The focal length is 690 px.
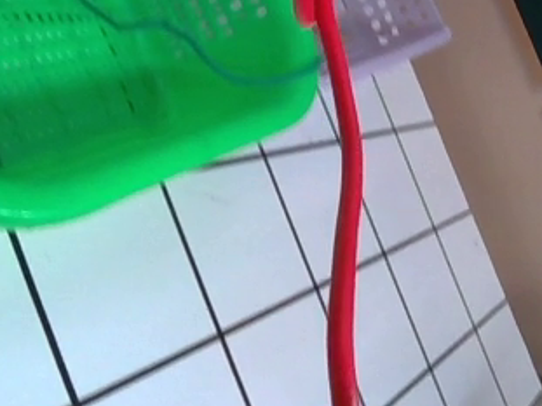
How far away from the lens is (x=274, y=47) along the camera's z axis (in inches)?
15.62

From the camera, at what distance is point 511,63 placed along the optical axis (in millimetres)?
714

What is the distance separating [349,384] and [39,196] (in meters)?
0.18

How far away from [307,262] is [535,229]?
0.36 metres

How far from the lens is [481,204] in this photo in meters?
0.76

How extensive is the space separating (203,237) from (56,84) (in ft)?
0.39

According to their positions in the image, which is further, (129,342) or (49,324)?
(129,342)

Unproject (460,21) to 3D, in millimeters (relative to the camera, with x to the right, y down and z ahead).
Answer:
(209, -199, 739)

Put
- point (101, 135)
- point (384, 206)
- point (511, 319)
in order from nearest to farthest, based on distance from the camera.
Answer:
1. point (101, 135)
2. point (384, 206)
3. point (511, 319)

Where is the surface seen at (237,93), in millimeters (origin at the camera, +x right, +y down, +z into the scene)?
(-18, -62, 392)

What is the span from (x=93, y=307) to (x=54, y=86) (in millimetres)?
119

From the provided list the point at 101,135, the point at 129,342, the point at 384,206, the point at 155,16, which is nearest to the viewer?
the point at 129,342

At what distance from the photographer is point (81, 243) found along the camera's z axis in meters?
0.36

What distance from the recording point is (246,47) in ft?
1.33

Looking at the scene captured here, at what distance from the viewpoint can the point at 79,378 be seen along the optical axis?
0.33 meters

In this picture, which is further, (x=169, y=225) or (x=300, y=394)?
(x=300, y=394)

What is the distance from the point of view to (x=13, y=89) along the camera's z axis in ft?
1.17

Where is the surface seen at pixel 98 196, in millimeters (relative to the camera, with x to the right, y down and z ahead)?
(-61, -3, 254)

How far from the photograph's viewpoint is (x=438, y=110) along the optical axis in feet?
2.52

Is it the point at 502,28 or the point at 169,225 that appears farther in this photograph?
the point at 502,28

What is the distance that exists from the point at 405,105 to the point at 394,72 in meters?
0.04

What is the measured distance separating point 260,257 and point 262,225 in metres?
0.02

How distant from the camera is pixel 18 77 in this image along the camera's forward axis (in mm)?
361
